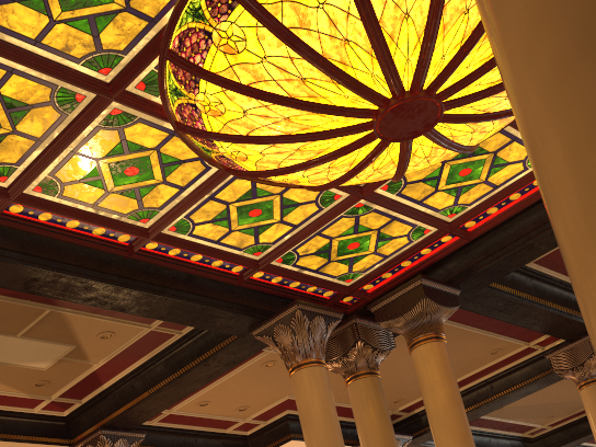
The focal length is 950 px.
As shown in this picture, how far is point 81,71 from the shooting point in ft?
20.0

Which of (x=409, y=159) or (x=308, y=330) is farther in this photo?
(x=308, y=330)

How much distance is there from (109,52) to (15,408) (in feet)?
18.3

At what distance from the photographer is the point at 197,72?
5.97m

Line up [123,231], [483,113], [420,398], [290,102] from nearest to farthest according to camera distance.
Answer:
[290,102]
[483,113]
[123,231]
[420,398]

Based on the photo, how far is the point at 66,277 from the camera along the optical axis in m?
7.57

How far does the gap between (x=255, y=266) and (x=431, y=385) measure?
1.97 m

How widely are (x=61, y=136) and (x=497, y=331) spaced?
667cm

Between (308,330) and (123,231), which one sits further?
(308,330)

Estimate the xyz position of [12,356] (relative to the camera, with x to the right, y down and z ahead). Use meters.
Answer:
(-2.78, 1.29, 9.21)

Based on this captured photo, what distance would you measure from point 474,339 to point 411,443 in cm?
297

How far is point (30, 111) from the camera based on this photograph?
6294 millimetres

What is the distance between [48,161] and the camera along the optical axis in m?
6.68

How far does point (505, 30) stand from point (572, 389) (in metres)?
13.1

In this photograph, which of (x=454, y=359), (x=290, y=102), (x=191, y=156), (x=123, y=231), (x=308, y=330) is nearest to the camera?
(x=290, y=102)

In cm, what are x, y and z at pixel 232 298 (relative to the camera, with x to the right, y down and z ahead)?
(-59, 69, 879)

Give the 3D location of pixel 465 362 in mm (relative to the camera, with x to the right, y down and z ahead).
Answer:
(2178, 1774, 12228)

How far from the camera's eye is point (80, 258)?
7.66 metres

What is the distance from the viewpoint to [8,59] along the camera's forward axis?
5.80 meters

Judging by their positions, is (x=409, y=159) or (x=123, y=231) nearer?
(x=409, y=159)

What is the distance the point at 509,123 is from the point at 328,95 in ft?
6.67

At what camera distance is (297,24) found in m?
5.64

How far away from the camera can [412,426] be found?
13.7 meters
